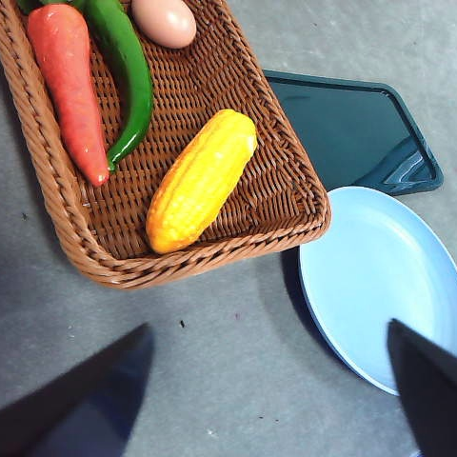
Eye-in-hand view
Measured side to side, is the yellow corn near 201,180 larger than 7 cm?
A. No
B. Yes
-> A
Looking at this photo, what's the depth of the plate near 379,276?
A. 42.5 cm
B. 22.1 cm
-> A
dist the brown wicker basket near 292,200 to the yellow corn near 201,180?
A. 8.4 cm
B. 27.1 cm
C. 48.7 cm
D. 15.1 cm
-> A
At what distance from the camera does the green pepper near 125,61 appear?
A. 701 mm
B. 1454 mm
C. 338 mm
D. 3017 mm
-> C
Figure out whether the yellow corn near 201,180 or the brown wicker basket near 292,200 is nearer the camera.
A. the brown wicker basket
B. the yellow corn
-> B
